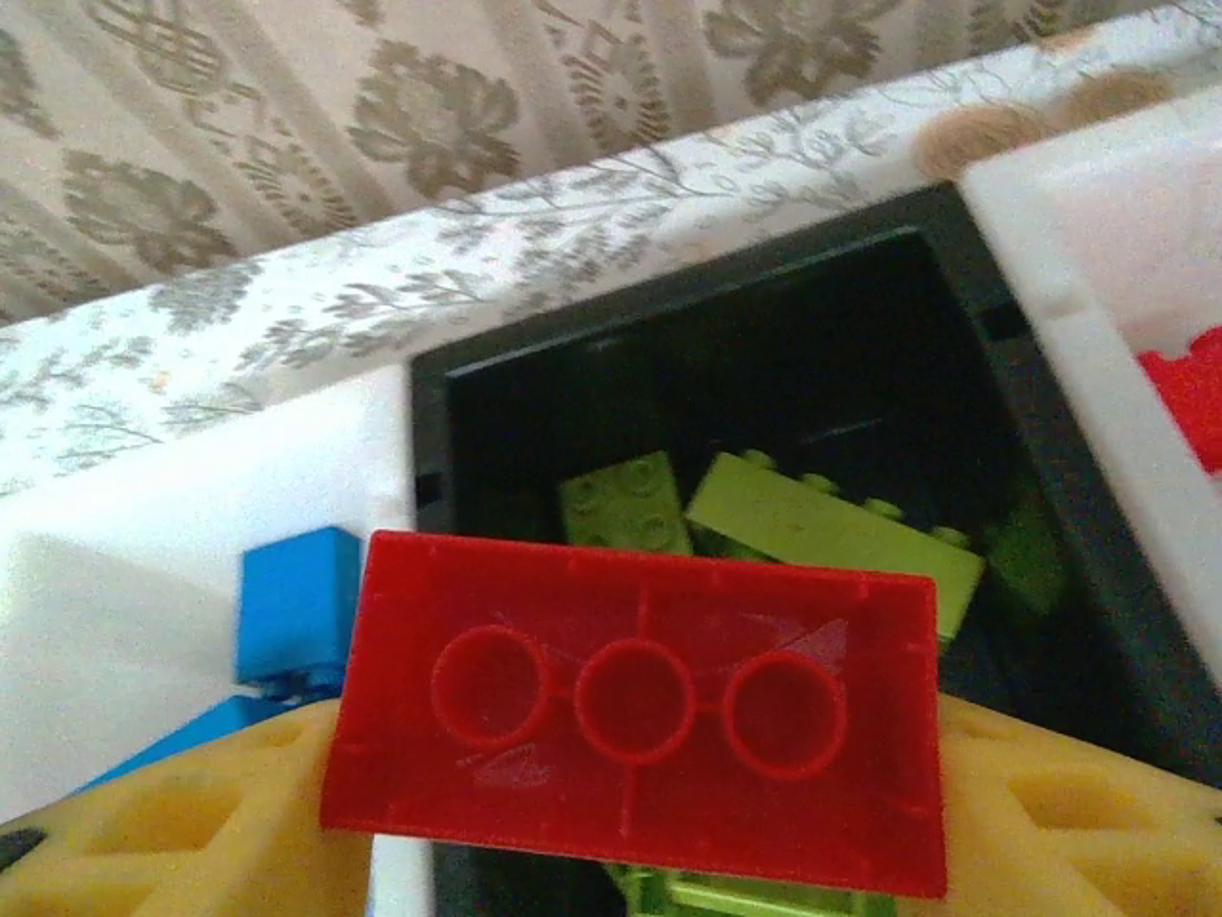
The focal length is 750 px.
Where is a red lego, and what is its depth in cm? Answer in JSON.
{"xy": [569, 702], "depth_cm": 8.1}
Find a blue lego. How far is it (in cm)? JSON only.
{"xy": [298, 581], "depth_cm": 20.3}
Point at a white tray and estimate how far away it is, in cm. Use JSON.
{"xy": [1100, 218], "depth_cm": 14.2}
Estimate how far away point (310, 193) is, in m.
0.31
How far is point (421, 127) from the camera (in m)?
0.29
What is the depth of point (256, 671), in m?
0.20
